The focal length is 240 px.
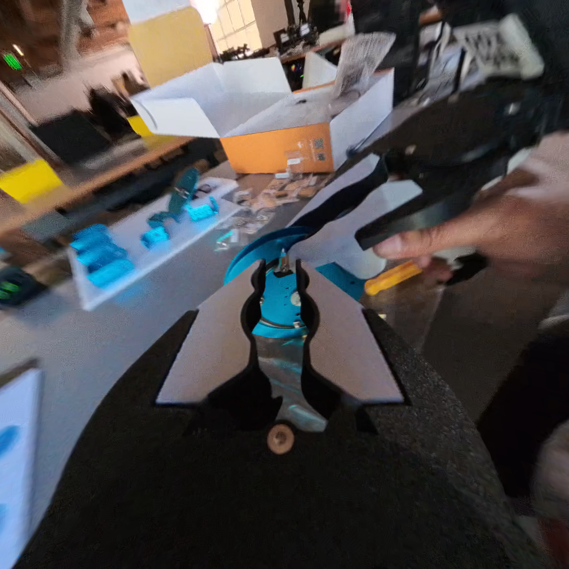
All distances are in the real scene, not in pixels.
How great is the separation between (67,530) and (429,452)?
0.071 metres

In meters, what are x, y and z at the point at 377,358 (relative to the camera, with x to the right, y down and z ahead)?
(0.029, 0.023, 0.075)

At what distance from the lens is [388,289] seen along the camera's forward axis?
259 mm

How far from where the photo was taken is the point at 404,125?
0.517ft

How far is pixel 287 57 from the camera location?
284.5cm

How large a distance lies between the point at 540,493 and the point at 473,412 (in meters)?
0.081

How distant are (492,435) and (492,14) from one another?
24.2 centimetres

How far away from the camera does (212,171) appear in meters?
0.679

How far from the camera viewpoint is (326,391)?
0.070 m

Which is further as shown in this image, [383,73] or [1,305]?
[383,73]

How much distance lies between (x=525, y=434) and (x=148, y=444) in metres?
0.255

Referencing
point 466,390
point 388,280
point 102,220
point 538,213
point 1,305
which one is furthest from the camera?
point 102,220

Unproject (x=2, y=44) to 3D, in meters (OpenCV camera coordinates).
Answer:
(-5.579, -4.736, 4.718)

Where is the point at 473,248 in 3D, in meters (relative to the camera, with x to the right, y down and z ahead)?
(0.145, -0.028, 0.184)

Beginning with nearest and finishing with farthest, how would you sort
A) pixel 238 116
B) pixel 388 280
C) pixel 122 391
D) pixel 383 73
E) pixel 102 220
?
pixel 122 391, pixel 388 280, pixel 383 73, pixel 238 116, pixel 102 220

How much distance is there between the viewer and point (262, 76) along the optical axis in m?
0.731

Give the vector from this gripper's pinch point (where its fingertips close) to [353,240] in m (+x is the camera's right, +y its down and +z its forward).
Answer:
(0.041, -0.011, -0.013)

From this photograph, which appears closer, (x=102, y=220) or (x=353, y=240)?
(x=353, y=240)

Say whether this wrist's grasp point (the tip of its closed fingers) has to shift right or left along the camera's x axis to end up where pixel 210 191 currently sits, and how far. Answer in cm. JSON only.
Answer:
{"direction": "left", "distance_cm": 17.2}

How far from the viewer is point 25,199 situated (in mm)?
1083

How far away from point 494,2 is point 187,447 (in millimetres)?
180

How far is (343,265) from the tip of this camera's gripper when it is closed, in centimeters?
4.6

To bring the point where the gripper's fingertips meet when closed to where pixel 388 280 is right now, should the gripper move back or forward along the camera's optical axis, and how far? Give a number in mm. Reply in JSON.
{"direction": "forward", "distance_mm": 97}

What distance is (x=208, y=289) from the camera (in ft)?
1.099

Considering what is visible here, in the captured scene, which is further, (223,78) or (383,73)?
(223,78)

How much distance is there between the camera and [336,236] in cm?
14.5
